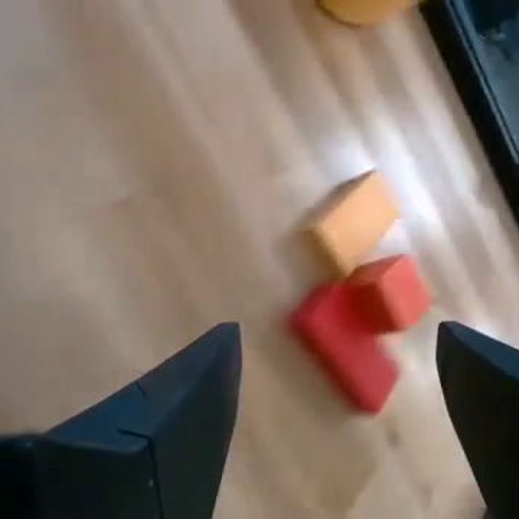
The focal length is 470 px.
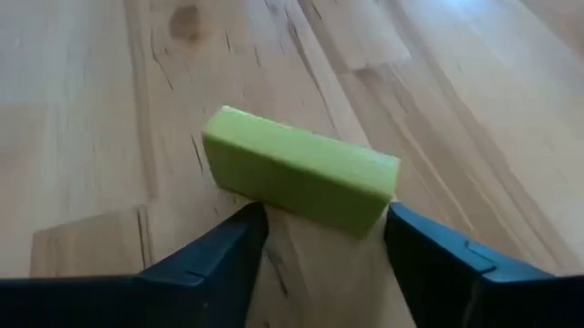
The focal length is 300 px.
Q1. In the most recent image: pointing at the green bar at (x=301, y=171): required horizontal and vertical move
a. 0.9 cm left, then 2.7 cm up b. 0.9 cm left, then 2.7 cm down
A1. a. 0.9 cm left, then 2.7 cm up

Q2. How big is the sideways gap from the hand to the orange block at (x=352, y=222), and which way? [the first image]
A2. 1.5 cm right

